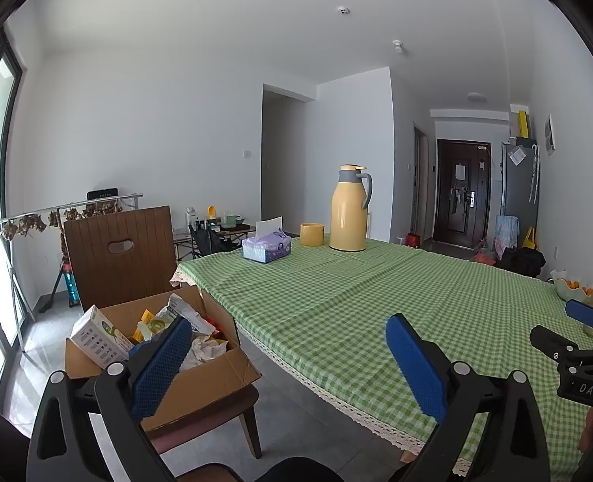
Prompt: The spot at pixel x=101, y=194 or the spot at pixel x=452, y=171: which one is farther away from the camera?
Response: The spot at pixel x=452, y=171

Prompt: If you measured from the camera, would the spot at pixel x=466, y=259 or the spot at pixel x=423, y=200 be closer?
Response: The spot at pixel x=466, y=259

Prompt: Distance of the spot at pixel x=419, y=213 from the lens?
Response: 13.2 ft

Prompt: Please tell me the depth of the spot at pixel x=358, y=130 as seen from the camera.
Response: 10.3 ft

